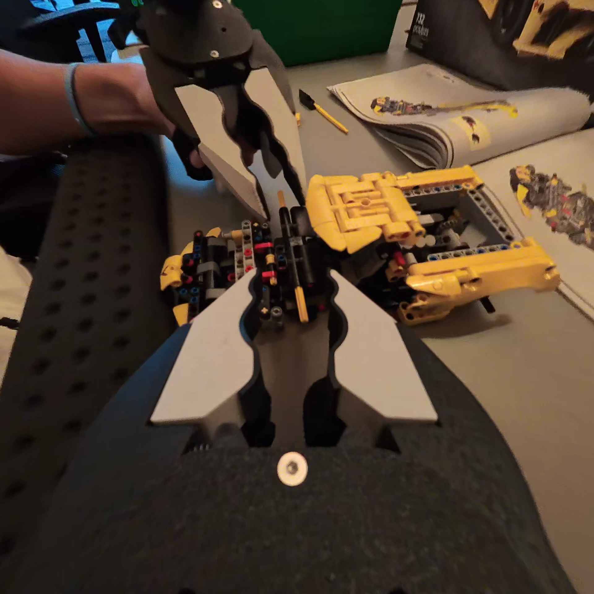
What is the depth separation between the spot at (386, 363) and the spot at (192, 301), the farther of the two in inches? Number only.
3.7
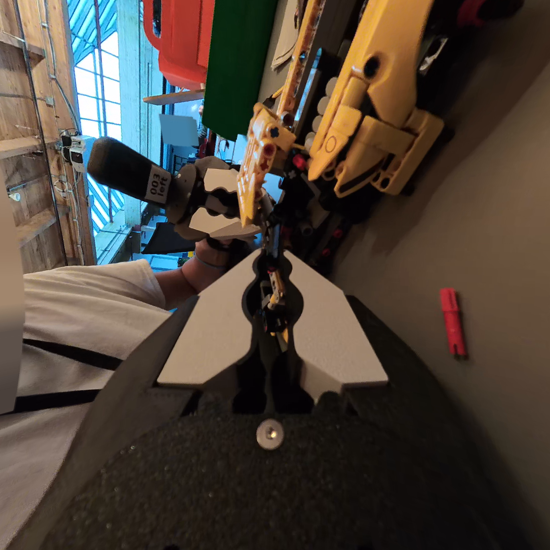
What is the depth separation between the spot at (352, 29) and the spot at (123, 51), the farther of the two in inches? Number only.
186.9
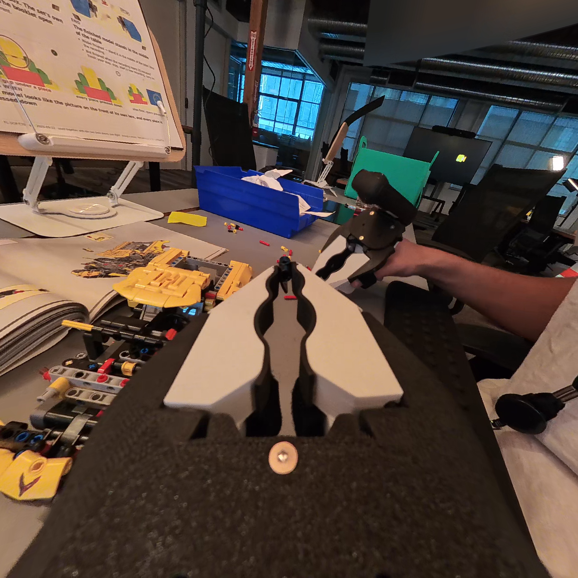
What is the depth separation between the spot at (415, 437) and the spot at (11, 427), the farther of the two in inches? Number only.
3.2
